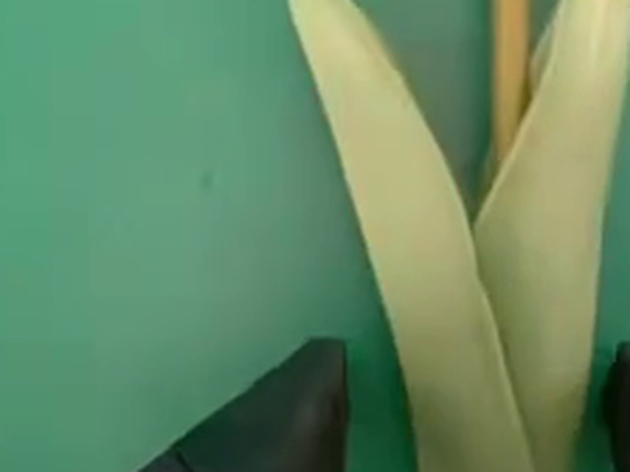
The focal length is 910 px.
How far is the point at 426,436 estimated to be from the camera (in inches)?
3.92

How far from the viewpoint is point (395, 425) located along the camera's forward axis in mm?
107

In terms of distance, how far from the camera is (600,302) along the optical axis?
0.107 meters

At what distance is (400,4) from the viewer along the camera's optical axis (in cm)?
11.1

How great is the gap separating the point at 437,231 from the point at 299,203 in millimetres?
20

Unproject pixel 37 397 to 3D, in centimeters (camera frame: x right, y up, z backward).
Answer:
(-3.2, -1.9, -11.0)

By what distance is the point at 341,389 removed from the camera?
3.86 inches

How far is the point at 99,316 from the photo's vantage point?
110 millimetres

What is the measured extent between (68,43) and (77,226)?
0.023 metres

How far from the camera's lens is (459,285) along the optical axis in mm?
96

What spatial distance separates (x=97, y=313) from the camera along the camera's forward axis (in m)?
0.111

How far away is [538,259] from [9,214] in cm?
6.3

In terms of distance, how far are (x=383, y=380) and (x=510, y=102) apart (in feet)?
0.117

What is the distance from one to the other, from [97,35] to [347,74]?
33 millimetres

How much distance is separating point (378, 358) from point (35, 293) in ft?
0.137

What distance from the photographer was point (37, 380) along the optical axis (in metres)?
0.110

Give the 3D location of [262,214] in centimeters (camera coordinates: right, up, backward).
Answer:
(-0.6, 0.3, -11.1)

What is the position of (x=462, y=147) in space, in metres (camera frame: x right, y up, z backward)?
(0.018, 0.011, -0.110)
